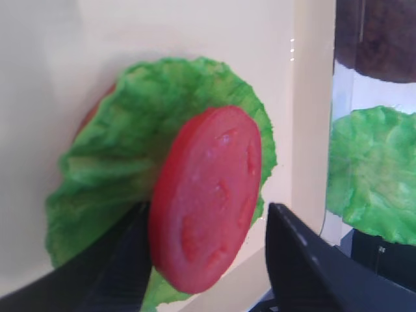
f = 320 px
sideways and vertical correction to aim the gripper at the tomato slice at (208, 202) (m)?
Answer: Left 0.001 m, up 0.006 m.
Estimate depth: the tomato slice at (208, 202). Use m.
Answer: 0.119 m.
